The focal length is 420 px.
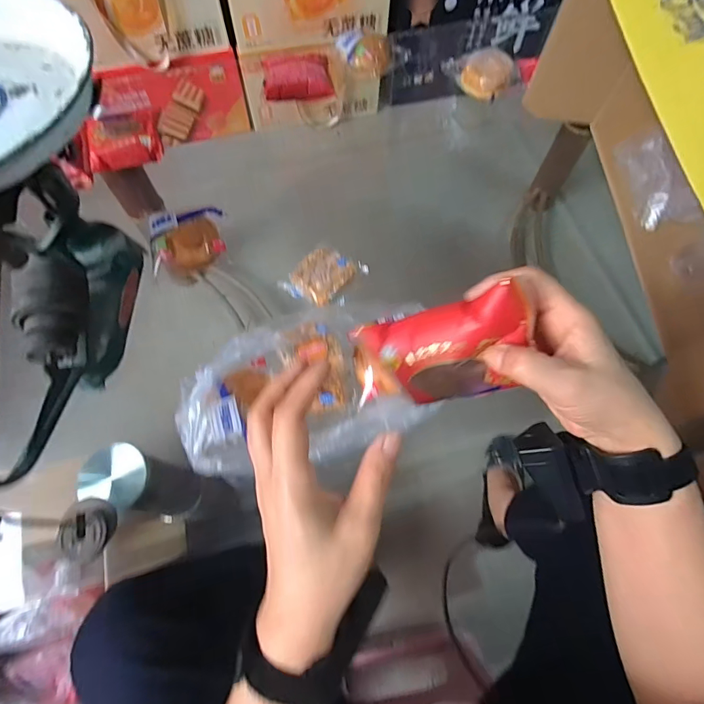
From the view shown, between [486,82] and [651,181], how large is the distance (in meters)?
0.300

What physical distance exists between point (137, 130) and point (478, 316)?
24.91 inches

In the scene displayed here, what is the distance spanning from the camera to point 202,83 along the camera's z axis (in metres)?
1.176

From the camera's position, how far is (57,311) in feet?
1.511

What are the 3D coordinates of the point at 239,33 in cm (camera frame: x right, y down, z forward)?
(-29.1, -82.5, 109.6)

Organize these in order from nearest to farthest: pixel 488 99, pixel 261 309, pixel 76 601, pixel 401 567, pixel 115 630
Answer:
pixel 115 630 → pixel 76 601 → pixel 488 99 → pixel 401 567 → pixel 261 309

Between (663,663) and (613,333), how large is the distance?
3.369 ft

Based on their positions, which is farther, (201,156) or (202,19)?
(201,156)

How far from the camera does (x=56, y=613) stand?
608mm

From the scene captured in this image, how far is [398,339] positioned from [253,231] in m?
1.304

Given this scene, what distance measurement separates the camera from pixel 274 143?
4.426ft

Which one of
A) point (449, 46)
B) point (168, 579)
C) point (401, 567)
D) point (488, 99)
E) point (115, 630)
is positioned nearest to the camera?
point (115, 630)

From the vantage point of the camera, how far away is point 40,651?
0.618 meters

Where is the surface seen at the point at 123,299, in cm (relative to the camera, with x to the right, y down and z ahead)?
(-28.2, -6.5, 52.4)

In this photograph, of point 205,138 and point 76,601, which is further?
point 205,138

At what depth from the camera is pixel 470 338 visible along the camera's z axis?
10.76 inches

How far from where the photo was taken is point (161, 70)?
110.6 centimetres

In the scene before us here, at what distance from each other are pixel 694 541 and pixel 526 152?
4.351 feet

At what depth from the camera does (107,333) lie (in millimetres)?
509

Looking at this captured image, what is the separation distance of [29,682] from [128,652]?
339 millimetres

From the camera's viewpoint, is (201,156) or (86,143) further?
(201,156)

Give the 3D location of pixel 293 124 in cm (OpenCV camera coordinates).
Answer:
(-18.3, -70.7, 132.0)

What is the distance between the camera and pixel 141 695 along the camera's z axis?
1.423 ft
